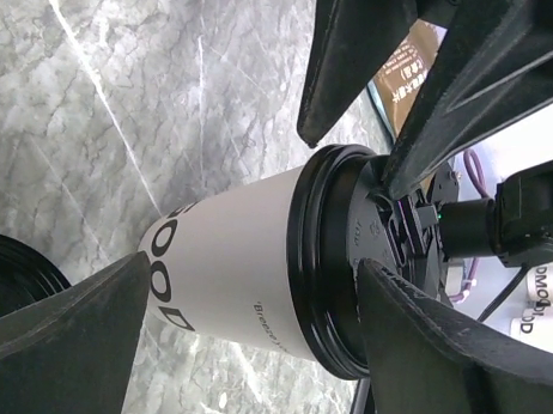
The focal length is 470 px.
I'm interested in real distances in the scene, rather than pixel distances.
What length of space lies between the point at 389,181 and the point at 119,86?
0.148 m

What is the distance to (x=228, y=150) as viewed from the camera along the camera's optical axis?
0.293 metres

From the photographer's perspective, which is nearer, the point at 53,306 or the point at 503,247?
the point at 53,306

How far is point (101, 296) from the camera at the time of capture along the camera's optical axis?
0.107 m

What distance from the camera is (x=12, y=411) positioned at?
0.071 m

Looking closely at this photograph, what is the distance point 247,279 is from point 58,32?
14.7 cm

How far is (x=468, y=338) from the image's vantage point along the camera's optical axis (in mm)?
84

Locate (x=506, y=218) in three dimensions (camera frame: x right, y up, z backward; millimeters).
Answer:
(220, -11, -449)

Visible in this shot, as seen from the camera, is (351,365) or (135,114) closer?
(351,365)

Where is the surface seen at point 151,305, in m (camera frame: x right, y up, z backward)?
(-0.061, -0.048, -0.227)

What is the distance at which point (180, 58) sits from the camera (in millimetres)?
272

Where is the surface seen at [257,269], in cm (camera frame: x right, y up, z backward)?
(-0.7, -2.2, -16.7)

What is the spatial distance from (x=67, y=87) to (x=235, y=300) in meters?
0.127

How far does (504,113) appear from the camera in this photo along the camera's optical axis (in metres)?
0.173

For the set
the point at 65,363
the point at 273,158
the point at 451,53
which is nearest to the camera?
the point at 65,363

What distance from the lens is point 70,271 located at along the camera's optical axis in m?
0.205

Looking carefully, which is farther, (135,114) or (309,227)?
(135,114)

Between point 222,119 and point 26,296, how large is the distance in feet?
0.510

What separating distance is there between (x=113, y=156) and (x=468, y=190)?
557 mm

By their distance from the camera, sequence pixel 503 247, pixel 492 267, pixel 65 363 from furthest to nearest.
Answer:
pixel 492 267 > pixel 503 247 > pixel 65 363

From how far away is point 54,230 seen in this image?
202 millimetres

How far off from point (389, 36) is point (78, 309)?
0.551ft

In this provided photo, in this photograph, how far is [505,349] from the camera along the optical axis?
77mm
